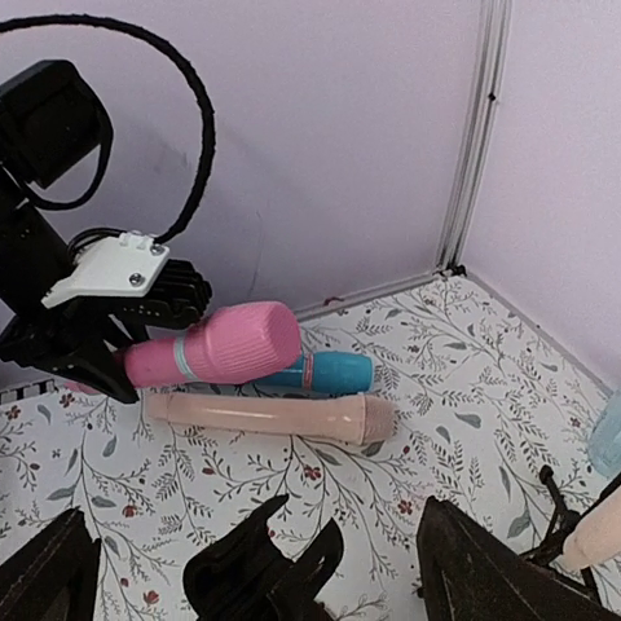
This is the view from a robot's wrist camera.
If this photo were mirrored horizontally, on which side of the blue microphone at pixel (335, 373) would the gripper appear, right or left?
Answer: Right.
If this photo were flipped top-to-bottom, would the pink microphone at pixel (224, 347) appear to the right or left of the blue microphone at pixel (335, 373)?
Answer: Left.
